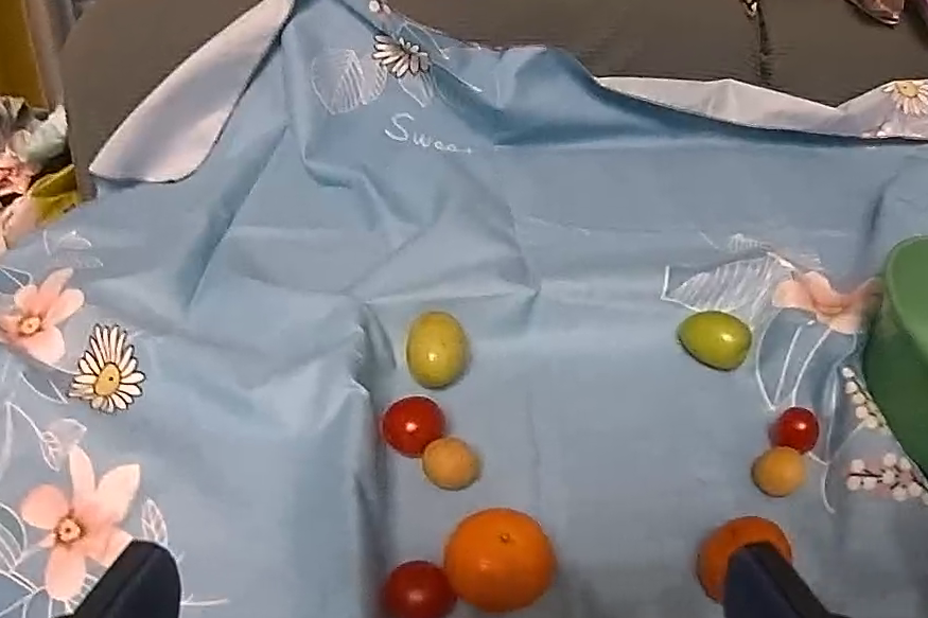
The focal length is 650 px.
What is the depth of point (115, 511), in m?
0.304
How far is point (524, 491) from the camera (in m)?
0.322
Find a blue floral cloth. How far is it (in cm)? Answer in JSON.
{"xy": [563, 222], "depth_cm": 50.0}
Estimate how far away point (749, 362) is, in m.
0.381
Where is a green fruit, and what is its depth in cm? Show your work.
Location: (436, 351)
Opposite edges: (404, 350), (470, 350)
Apparent size = 470 - 404 = 66 px
Real size ≈ 3.7 cm
Depth = focal length * real size / apparent size = 650 * 3.7 / 66 = 36.4 cm
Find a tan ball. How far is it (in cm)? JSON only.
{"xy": [452, 462], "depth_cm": 31.4}
